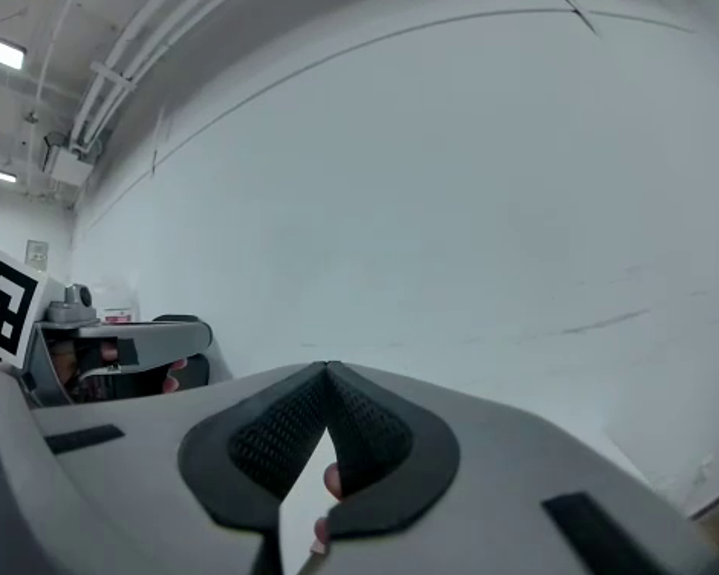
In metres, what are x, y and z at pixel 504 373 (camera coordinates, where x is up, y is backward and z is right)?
(-0.230, -0.557, 0.374)

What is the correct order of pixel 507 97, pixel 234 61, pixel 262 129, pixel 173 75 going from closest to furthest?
pixel 507 97 → pixel 262 129 → pixel 234 61 → pixel 173 75

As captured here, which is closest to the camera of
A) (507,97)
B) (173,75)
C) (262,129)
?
(507,97)

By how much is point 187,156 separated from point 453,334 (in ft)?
5.103

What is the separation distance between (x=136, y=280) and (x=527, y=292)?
200.0 cm

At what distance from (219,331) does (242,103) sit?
1.123m

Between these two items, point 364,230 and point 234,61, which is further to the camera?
point 234,61

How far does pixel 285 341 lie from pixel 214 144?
1.042 m

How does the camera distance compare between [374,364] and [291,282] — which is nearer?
[374,364]

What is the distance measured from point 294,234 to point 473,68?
846mm

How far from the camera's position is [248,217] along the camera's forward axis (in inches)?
31.61

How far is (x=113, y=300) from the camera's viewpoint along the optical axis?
0.991 meters

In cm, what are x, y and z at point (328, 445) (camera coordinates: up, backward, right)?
(-48.6, -65.0, -8.1)

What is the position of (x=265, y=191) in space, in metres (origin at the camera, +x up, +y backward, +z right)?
(0.360, -0.776, -0.356)

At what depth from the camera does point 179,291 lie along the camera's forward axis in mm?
953

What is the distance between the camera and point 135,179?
1229mm

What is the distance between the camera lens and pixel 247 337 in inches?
31.78

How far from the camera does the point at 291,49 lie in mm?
747

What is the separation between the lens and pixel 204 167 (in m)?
0.910

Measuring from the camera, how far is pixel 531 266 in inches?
20.95

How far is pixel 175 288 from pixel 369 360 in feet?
3.374

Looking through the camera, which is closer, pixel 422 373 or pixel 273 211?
pixel 422 373

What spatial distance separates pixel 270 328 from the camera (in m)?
0.771
